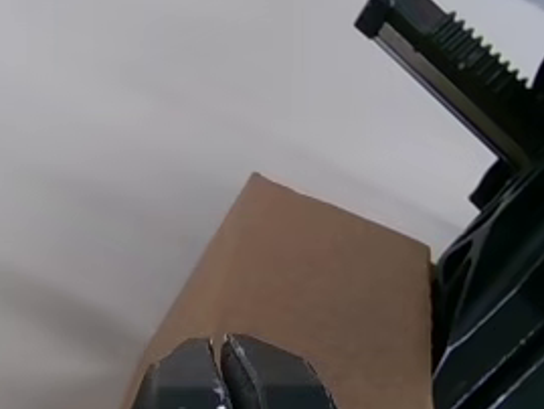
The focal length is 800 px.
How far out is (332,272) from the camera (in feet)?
0.41

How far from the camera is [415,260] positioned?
134 millimetres

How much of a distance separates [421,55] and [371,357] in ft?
0.24

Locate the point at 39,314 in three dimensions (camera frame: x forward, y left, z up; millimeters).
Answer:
(180, 54, -25)

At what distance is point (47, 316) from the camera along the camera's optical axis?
0.18 m

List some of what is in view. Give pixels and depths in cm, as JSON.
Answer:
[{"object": "box", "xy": [326, 290], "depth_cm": 12.1}]

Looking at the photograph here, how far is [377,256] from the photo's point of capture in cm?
13.3

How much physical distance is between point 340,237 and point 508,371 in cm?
3.4

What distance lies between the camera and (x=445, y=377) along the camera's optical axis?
0.12m

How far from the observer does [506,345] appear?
0.12 metres

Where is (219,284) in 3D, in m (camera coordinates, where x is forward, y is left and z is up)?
(0.124, 0.008, -0.012)

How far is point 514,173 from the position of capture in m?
0.16

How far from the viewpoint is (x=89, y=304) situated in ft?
0.62
